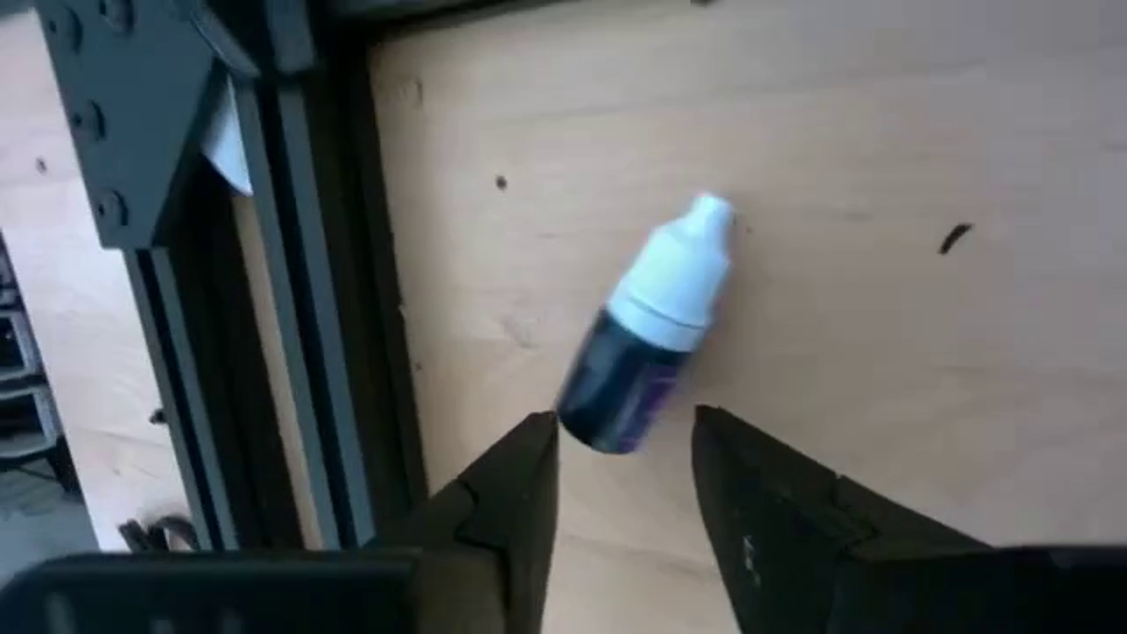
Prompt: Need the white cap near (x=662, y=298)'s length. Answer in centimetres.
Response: 2.6cm

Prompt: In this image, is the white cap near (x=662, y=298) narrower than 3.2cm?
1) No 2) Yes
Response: 2) Yes

